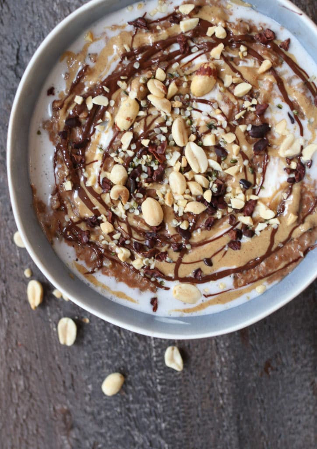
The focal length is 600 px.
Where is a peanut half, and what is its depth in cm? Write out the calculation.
Position in the image: (204, 79)
Opposite edges: (195, 96), (213, 63)
Apparent size = √((213 - 195)² + (96 - 63)²) = 38 px
Physical size ≈ 1.6 cm
Depth = focal length × physical size / apparent size = 600 × 1.6 / 38 = 25.3 cm
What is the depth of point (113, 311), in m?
0.269
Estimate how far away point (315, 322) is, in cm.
28.4
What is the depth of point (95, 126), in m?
0.264
